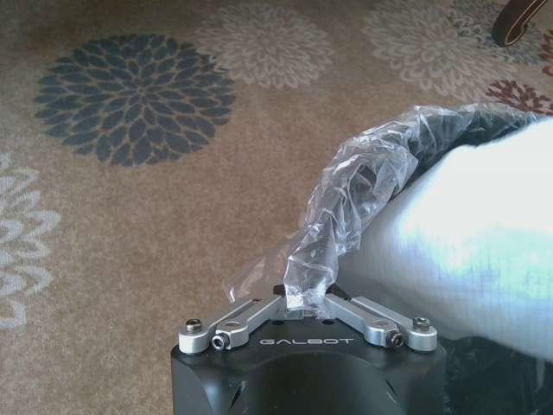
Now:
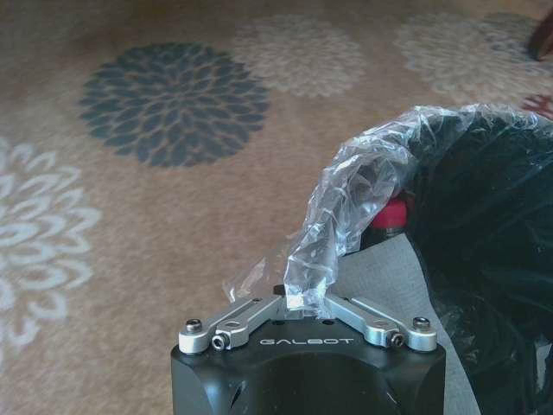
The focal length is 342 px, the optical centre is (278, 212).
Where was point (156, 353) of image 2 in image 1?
[122, 355]
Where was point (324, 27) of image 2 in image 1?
[291, 15]
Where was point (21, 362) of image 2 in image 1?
out of view
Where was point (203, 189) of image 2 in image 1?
[167, 187]
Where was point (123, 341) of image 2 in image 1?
[87, 345]
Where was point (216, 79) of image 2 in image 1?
[179, 71]
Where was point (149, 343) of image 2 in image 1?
[114, 346]
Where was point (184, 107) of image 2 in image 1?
[146, 102]
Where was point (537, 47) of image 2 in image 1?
[503, 32]
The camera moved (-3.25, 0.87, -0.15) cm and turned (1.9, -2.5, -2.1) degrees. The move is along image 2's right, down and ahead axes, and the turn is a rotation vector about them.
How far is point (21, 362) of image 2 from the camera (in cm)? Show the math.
Match in image 1: out of view, so can't triangulate
Depth ≈ 42.4 cm
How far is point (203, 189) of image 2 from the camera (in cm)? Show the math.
Match in image 1: (167, 187)
Lens distortion: small
Corrected for the turn = (167, 187) rotated by (-1.9, 2.5, 2.1) degrees = (184, 195)
Disparity in x = 184 - 203 = -19 px
Pixels from centre = 184 - 278 = -94 px
Depth = (focal length · move right - pixels from centre · move ahead) / disparity = (342 · (-3.25) - (-94) · (-0.15)) / (-19) = (-1111.5 - 14.1) / (-19) = -1125.6 / (-19) = 59.2 cm
